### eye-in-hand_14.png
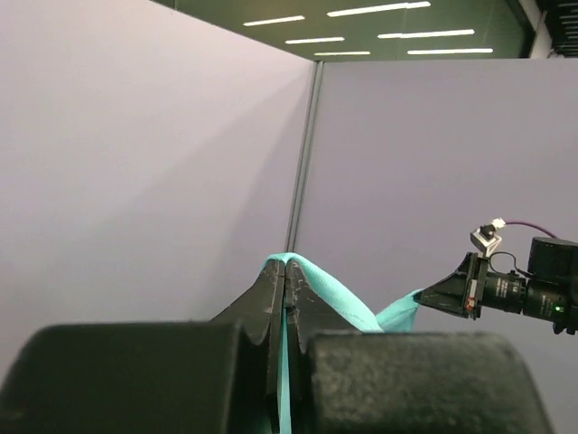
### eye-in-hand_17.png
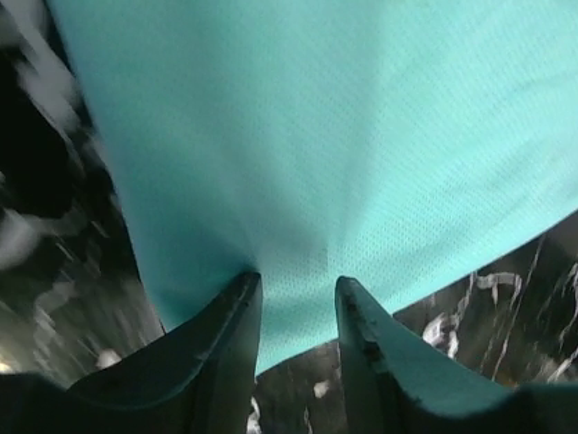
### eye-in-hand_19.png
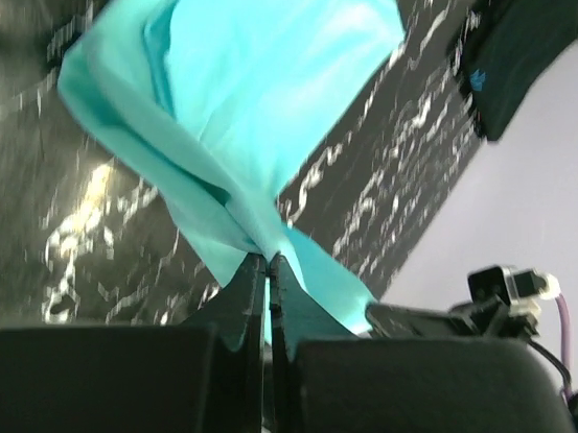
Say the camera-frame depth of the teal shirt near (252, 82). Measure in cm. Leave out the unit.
30.8

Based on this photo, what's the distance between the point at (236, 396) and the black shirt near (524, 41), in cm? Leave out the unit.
70.7

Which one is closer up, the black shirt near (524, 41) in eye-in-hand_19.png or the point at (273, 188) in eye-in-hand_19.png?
point at (273, 188) in eye-in-hand_19.png

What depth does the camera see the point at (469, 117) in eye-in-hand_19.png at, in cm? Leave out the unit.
65.1

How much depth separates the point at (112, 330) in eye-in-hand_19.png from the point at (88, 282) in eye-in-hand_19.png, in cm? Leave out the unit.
27.4

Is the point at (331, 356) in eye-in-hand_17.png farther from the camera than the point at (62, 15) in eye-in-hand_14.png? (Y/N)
N

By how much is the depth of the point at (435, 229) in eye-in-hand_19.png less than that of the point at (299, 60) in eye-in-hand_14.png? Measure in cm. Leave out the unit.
31.7

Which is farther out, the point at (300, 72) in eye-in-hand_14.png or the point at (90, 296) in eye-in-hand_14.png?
point at (300, 72) in eye-in-hand_14.png

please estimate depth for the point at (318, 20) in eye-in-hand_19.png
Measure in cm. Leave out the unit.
32.3

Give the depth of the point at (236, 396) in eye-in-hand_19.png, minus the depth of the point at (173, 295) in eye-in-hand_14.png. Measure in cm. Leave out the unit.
-96.1

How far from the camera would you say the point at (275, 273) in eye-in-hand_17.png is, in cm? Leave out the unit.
14.9

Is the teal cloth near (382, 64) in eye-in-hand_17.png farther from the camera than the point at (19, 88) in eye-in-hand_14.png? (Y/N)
N

